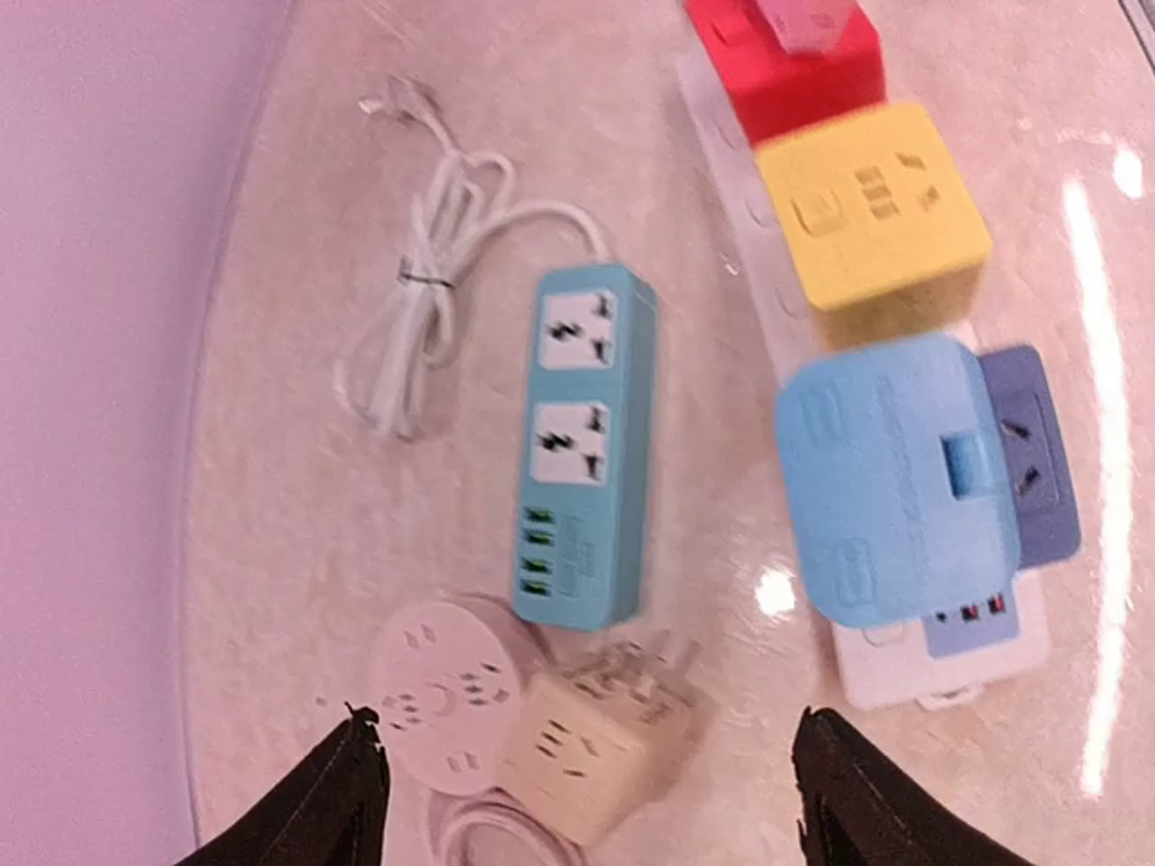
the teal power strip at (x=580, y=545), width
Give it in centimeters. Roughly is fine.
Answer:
6 cm
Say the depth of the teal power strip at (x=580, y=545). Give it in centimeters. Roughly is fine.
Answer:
27 cm
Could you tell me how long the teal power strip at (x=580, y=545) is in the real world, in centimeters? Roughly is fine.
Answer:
16 cm
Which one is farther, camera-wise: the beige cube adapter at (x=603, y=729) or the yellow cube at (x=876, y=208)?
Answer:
the beige cube adapter
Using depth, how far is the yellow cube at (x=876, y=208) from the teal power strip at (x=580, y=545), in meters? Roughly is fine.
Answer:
0.18 m
